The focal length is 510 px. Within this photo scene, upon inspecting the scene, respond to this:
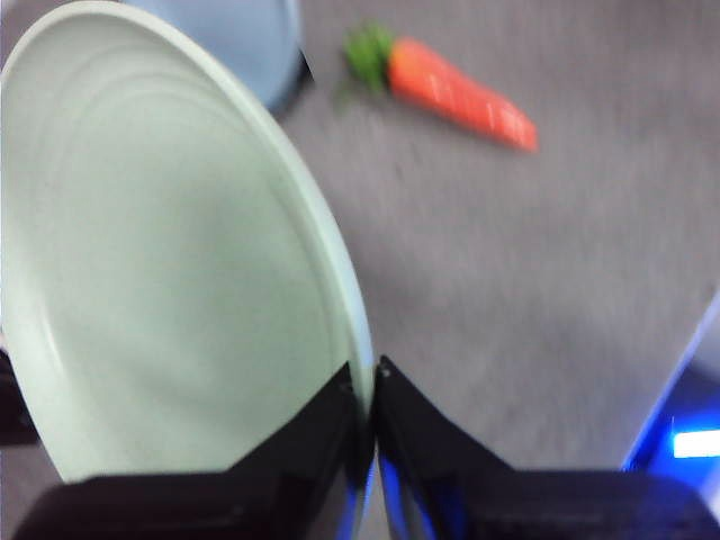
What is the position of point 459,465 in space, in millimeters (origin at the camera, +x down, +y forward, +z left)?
(30, 80, -14)

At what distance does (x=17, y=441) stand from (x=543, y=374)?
414mm

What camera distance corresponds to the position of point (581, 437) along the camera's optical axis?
1.167ft

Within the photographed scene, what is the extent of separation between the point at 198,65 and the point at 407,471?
0.102 meters

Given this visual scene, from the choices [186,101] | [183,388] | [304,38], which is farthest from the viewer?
[304,38]

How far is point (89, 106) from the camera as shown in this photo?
0.164 m

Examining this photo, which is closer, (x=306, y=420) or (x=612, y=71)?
(x=306, y=420)

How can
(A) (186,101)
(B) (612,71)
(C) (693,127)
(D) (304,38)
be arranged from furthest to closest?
(D) (304,38) > (B) (612,71) > (C) (693,127) > (A) (186,101)

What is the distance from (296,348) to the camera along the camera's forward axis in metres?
0.144

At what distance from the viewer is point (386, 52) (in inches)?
17.58

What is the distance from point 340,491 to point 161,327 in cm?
11.5

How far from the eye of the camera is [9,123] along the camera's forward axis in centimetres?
17.7

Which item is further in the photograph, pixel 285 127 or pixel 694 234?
pixel 285 127

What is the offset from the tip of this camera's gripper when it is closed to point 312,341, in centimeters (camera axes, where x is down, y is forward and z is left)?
(-0.8, 0.6, 1.5)

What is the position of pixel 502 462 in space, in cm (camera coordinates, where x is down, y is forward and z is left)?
(3.0, 8.1, -2.1)

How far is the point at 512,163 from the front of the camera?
1.390 ft

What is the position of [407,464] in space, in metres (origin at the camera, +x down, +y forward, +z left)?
(0.031, 0.082, -0.006)

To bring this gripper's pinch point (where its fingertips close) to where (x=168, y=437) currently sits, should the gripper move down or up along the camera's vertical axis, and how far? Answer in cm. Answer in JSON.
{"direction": "down", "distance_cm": 3.5}

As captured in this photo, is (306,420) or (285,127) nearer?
(306,420)

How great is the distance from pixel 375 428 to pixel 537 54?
1.408ft

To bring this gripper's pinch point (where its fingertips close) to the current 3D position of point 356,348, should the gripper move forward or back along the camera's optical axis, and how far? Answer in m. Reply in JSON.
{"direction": "back", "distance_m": 0.021}

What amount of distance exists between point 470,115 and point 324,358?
1.106ft

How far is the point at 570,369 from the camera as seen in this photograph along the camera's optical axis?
0.369 meters

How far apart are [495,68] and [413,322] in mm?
240

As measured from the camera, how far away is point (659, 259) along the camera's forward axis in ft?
1.248

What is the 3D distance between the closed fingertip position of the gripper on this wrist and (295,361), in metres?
0.025

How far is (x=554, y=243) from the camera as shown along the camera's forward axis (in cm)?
39.7
